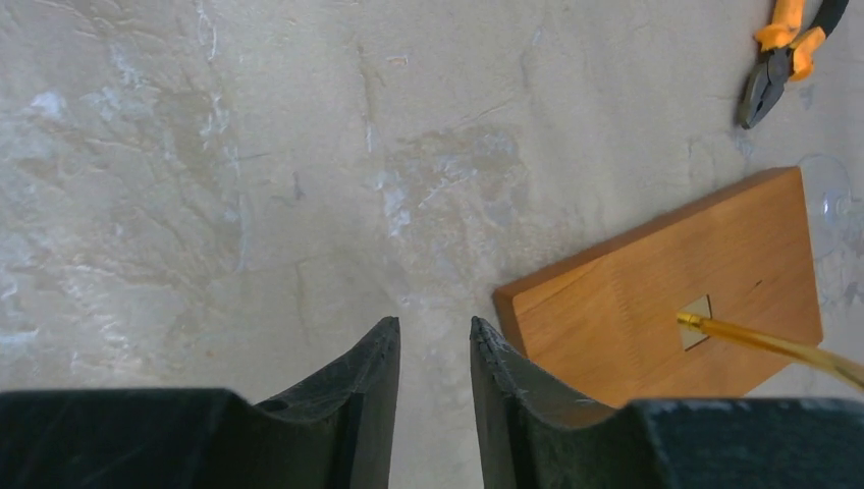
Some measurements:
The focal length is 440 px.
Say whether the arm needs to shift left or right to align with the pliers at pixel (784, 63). right
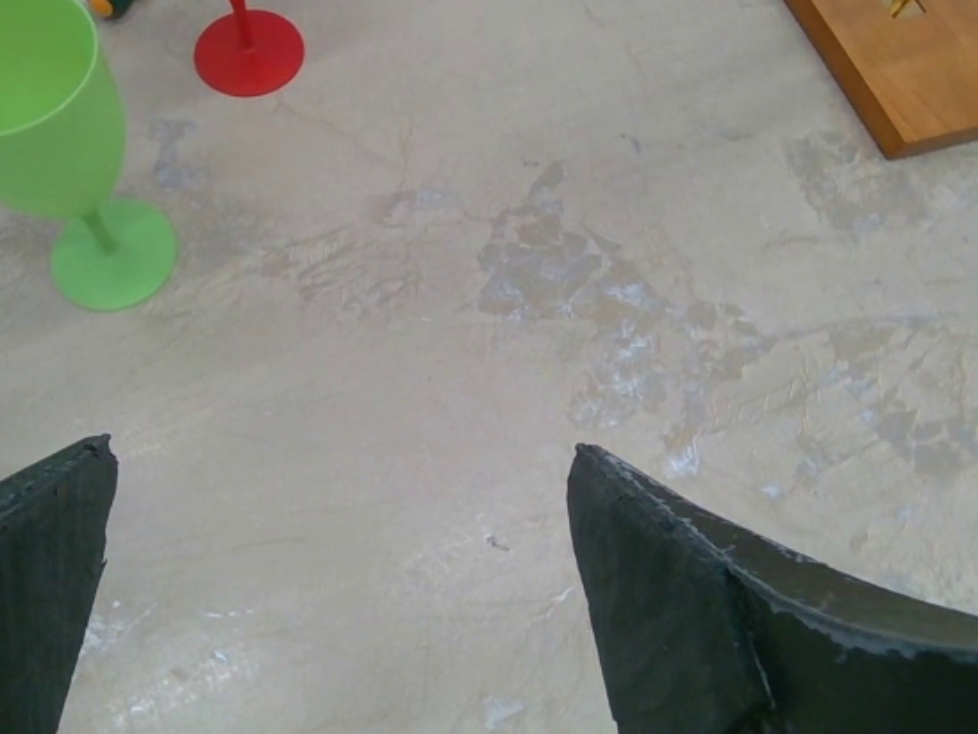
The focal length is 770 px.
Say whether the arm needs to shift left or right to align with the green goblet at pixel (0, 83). left
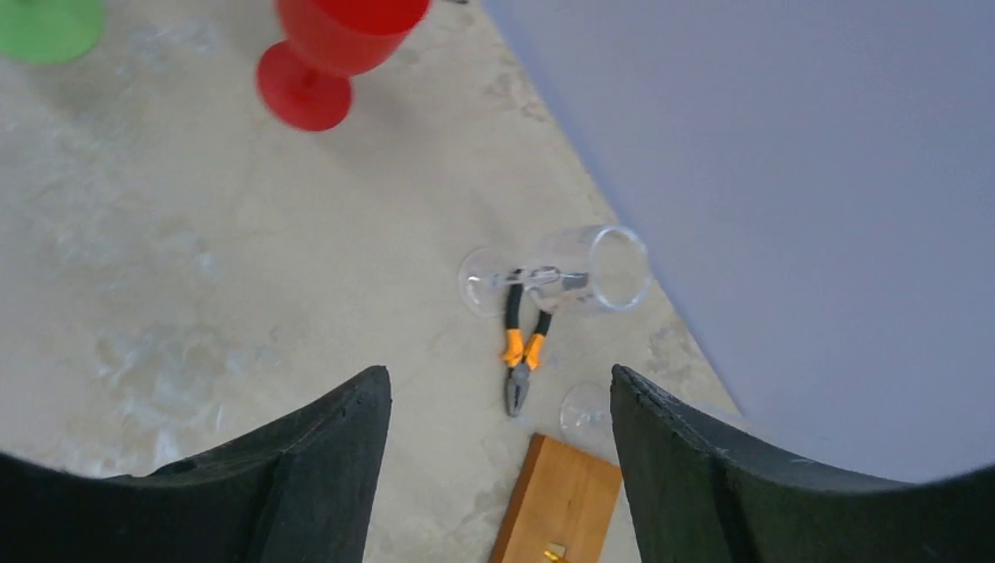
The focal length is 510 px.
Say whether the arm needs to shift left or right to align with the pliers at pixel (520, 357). right
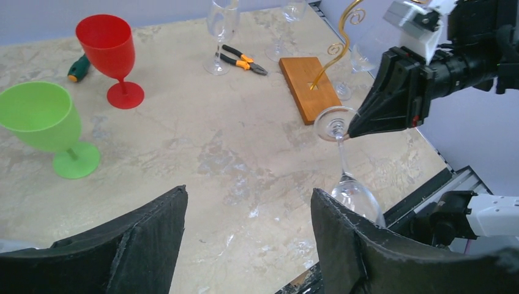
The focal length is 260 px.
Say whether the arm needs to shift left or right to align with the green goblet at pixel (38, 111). left
